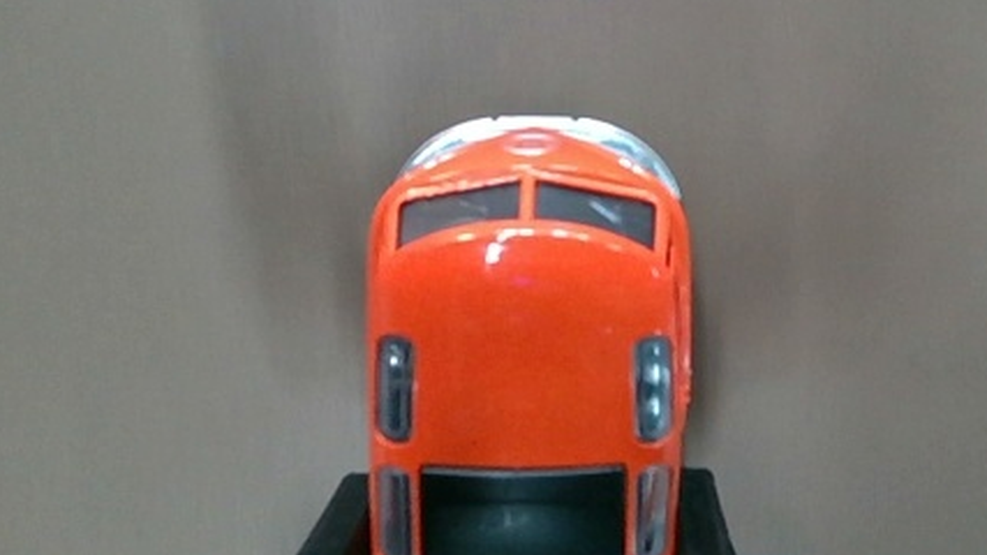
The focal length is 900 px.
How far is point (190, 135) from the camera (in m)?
0.161
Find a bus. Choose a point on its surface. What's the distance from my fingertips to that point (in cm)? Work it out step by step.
Where the fingertips would meet: pixel (528, 517), depth ≈ 16.4 cm
Bus: pixel (528, 250), depth ≈ 11.6 cm
Forward = object depth - fingertip depth = 11.6 - 16.4 = -4.8 cm
Right of the fingertips ≈ 0.3 cm
Down from the fingertips ≈ -5.3 cm
Total distance = √(forward² + right² + down²) = √((-4.8)² + 0.3² + (-5.3)²) = 7.2 cm
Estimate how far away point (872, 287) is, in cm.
16.9
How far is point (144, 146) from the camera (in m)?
0.160
